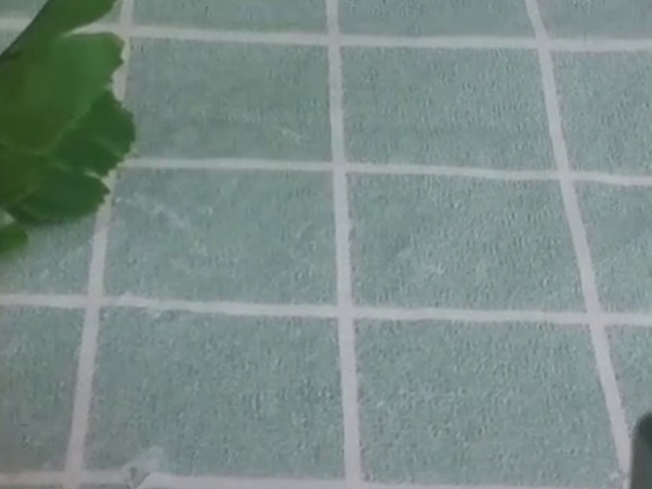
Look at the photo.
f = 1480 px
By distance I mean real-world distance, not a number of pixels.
### How far is pixel (568, 70) away from pixel (639, 297)? Reply in plain English.
Approximately 6.8 cm.

### How far is pixel (222, 370) away from pixel (23, 20)? Reply in plain English.
Approximately 11.3 cm.

### How far is pixel (339, 403) away from pixel (590, 411)? Reply in plain English.
Approximately 4.5 cm.

### Checking: how far is pixel (23, 20) from my camera right now? Reply in plain English.
Pixel (23, 20) sits about 33.8 cm away.

### Is pixel (568, 70) in front of pixel (222, 370), as seen from the camera?
no

### What is the distance between the camera and pixel (590, 411)? Reply in plain English.
Roughly 26.9 cm from the viewpoint.

### distance from camera to pixel (339, 403)? Reply in plain English.
Pixel (339, 403) sits about 26.7 cm away.

